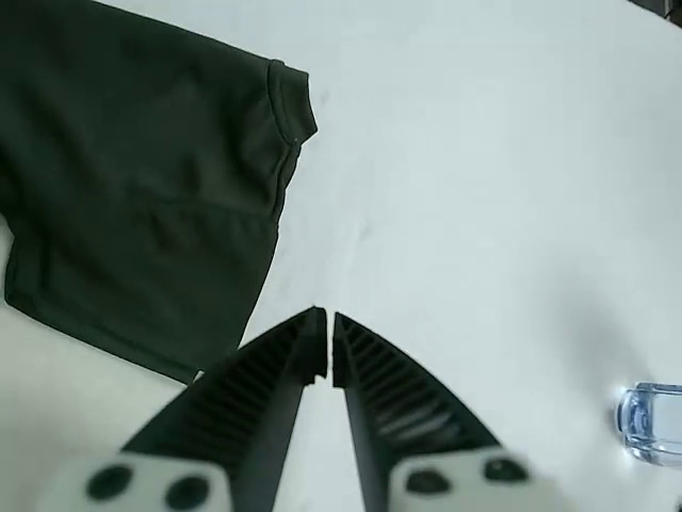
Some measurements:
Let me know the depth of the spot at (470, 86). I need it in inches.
The depth is 15.6 inches.

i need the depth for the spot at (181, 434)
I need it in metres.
Close to 0.086 metres.

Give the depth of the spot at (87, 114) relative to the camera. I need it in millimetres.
285 millimetres from the camera.

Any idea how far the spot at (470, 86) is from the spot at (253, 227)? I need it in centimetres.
approx 22.4 centimetres

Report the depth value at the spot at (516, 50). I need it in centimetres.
Approximately 42.0 centimetres.

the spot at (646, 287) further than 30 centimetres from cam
Yep

